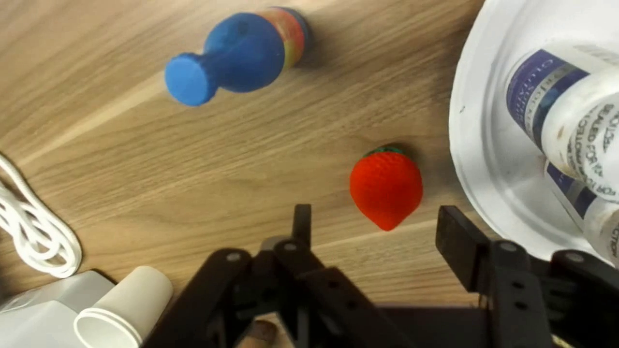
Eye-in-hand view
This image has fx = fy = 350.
From the image, the width of the orange strawberry plushie is estimated at 4.0 cm.
From the white plate at (497,156) to the orange strawberry plushie at (385,175) it is 7.0 cm.
